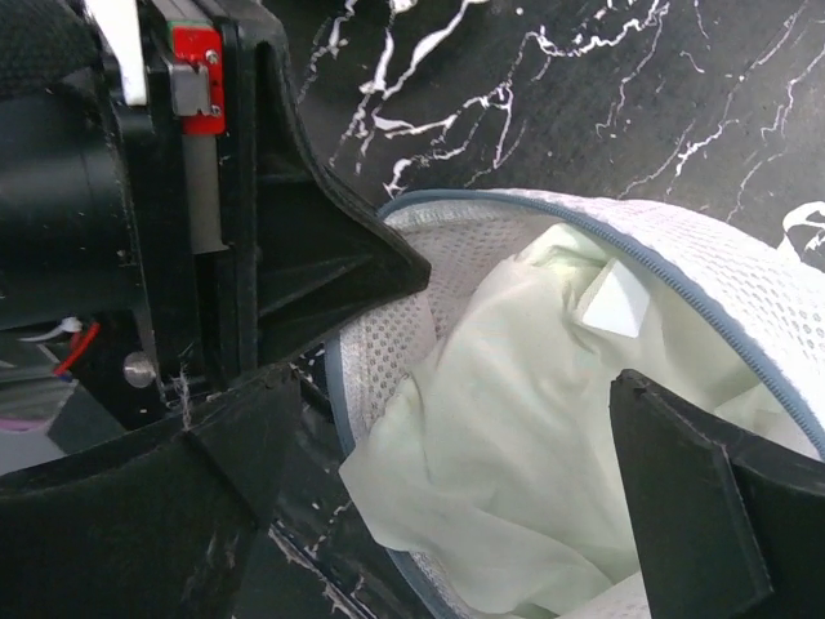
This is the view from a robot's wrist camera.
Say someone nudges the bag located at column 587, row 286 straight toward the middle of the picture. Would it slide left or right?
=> Left.
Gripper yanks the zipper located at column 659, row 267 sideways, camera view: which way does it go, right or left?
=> Left.
